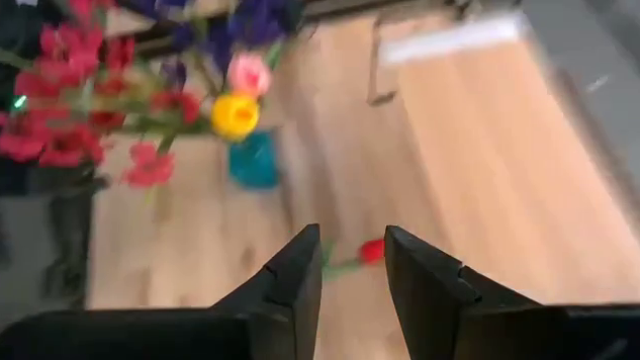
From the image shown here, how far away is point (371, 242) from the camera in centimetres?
48.1

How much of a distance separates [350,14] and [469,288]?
28.85 inches

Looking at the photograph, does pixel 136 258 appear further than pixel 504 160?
Yes

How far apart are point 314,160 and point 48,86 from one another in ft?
1.265

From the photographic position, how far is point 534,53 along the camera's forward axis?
432 mm

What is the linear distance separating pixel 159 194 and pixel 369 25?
20.64 inches

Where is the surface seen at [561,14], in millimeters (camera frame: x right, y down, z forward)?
(1330, -910, 1753)

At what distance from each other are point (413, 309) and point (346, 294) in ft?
1.357

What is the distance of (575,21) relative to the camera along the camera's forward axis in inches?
67.89

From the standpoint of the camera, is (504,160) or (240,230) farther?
(240,230)

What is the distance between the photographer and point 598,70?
5.227ft

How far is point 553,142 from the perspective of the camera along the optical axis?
0.378 m

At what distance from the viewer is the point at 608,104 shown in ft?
4.963

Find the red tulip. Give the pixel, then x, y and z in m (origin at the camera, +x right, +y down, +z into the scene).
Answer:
[373, 250], at (0.077, 0.101, 0.469)

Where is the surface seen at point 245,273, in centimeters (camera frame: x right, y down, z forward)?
(-11.3, 14.1, 49.7)

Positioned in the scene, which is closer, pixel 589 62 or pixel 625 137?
pixel 625 137

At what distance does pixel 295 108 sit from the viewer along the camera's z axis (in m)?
0.609

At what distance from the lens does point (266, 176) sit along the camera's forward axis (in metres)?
0.506
